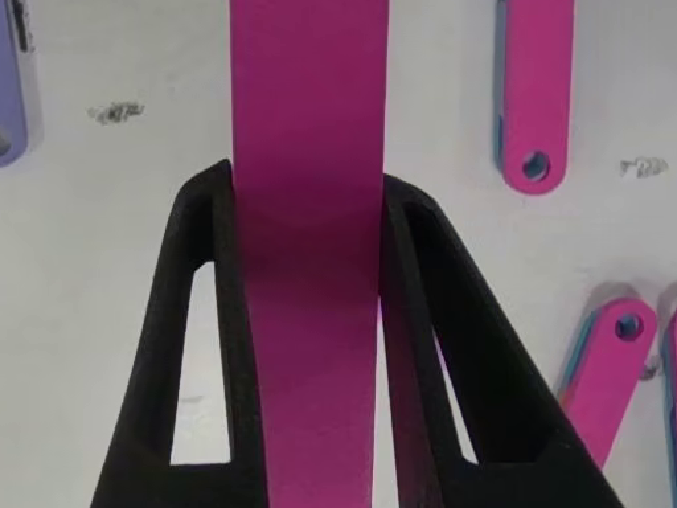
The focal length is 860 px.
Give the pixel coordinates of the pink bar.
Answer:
(311, 27)

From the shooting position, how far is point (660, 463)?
1.031 ft

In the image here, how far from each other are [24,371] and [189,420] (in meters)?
0.056

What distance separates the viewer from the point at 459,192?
283 mm

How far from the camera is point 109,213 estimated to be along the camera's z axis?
265 mm

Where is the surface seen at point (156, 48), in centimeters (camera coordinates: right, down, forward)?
(-5.7, -6.4, 25.8)

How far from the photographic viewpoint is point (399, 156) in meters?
0.277

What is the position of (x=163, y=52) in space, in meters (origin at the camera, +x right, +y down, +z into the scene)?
(-0.055, -0.063, 0.259)

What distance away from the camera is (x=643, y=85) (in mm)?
287

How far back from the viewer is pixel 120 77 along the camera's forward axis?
0.258 metres

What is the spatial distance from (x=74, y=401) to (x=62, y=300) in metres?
0.034

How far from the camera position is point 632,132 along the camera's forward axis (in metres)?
0.289

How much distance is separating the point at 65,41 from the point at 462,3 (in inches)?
4.90

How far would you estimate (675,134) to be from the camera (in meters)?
0.292

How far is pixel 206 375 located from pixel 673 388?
6.16 inches
